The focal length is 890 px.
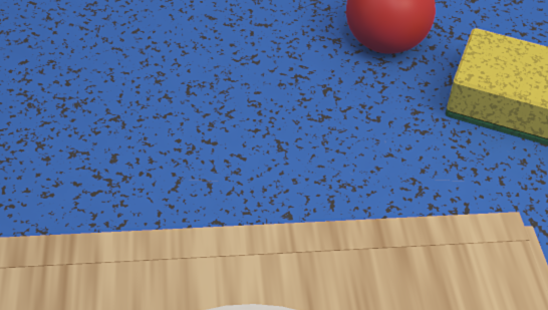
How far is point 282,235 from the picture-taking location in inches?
13.36

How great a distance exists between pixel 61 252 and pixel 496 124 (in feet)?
1.477

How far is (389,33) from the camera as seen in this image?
71.8cm

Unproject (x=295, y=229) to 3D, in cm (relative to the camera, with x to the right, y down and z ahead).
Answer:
(0.8, 2.9, 34.2)

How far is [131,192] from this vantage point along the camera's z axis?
0.640 m

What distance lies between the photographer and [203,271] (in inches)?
12.86

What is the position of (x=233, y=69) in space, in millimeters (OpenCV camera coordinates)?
(-34, -71, 737)

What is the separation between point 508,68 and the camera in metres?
0.694

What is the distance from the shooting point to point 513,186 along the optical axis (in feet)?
2.168

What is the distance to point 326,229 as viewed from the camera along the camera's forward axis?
342 mm

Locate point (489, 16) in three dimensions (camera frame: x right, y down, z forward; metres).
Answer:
(0.194, -0.125, 0.803)

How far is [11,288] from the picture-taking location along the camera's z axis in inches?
12.51

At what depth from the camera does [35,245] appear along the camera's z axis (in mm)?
331
